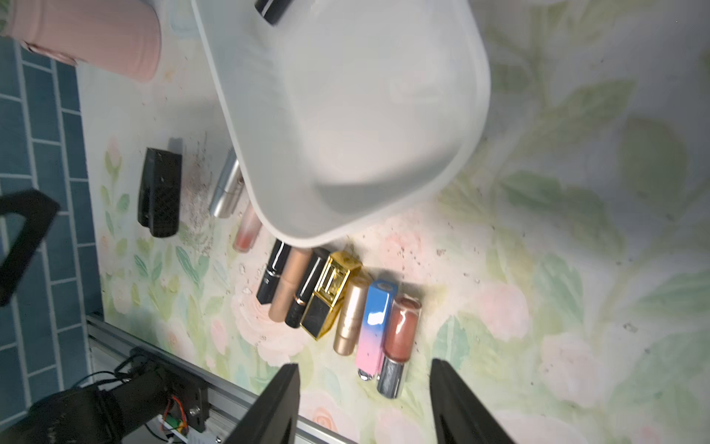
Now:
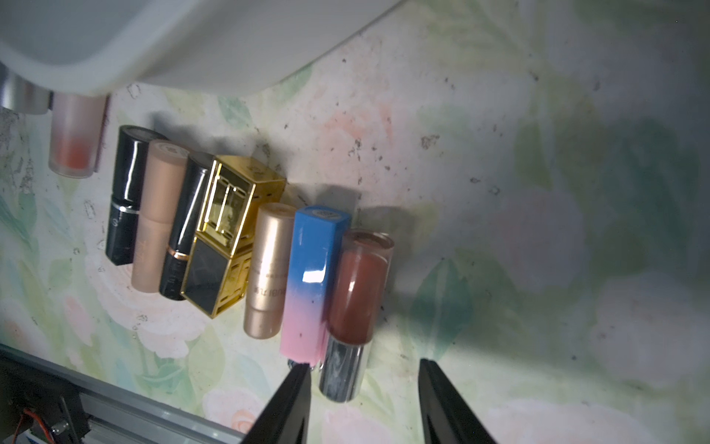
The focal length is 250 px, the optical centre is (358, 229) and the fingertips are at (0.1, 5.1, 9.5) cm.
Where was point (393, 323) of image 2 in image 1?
[422, 353]
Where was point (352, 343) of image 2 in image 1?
[397, 361]
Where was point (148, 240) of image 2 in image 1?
[282, 291]
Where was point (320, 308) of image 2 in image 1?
[380, 339]
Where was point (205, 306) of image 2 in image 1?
[313, 332]
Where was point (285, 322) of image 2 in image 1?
[359, 346]
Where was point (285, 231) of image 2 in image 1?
[362, 295]
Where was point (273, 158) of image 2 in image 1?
[355, 251]
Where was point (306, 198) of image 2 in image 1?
[372, 275]
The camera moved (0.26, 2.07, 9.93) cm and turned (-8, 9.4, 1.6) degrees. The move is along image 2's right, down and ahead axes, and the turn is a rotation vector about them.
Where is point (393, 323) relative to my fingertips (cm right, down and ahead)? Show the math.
Same point in image 1: (422, 353)
Lens distortion: small, but non-square pixels can throw off triangulation
Estimated depth ≈ 12.5 cm
Right of the camera ≈ 1.8 cm
Down from the camera ≈ 4.4 cm
Offset = (right, down, depth) − fingertips = (1.8, 4.4, 12.5) − (0.1, 5.1, 9.5) = (1.7, -0.7, 3.0) cm
Between the fingers? no
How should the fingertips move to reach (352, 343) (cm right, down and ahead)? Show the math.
Same point in image 1: (397, 361)
Lens distortion: small, but non-square pixels can throw off triangulation
Estimated depth ≈ 10.5 cm
Right of the camera ≈ -0.3 cm
Down from the camera ≈ 4.4 cm
Offset = (right, down, depth) − fingertips = (-0.3, 4.4, 10.5) − (0.1, 5.1, 9.5) = (-0.4, -0.7, 1.0) cm
Between the fingers? maybe
